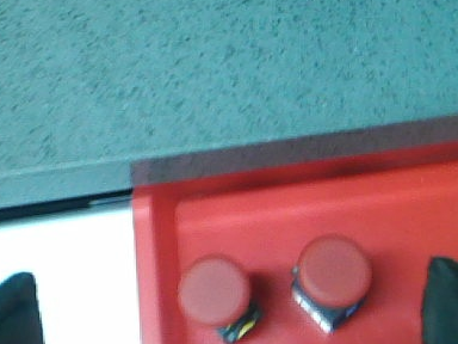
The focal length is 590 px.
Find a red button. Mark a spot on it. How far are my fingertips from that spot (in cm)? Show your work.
Where the fingertips would meet: pixel (241, 311), depth ~ 11.7 cm
Red button: pixel (215, 288), depth ~ 30.1 cm
Ahead = object depth - fingertip depth = 30.1 - 11.7 = 18.4 cm
Right of the fingertips ~ -0.9 cm
Down from the fingertips ~ 3.9 cm
Total distance = sqrt(ahead**2 + right**2 + down**2) = sqrt(18.4**2 + (-0.9)**2 + 3.9**2) = 18.8 cm
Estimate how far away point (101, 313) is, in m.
0.381
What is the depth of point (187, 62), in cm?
34.3
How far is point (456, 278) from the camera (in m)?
0.103
